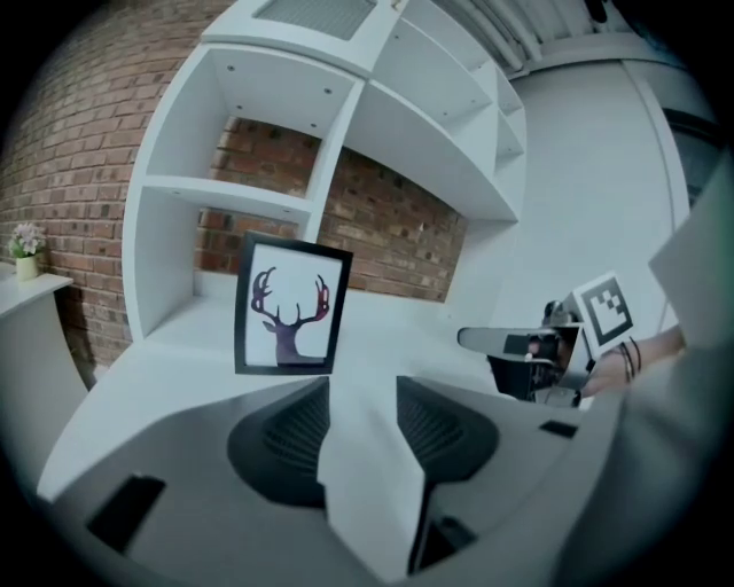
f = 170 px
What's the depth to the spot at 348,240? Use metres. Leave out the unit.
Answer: 0.580
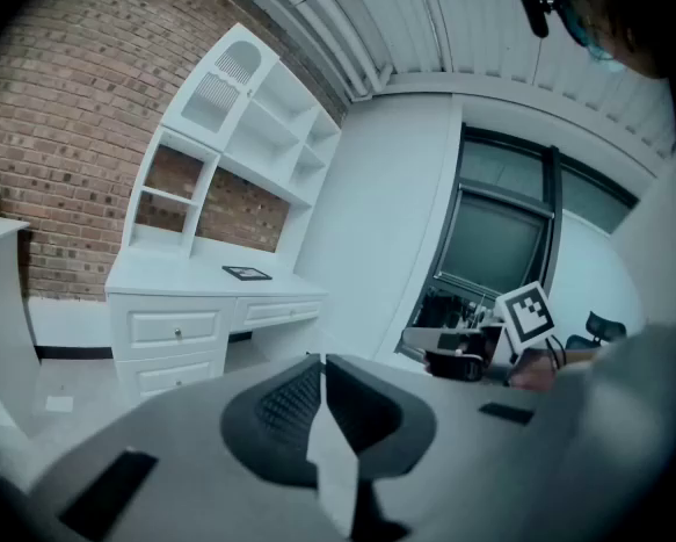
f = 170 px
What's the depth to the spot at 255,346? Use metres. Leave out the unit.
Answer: 1.382
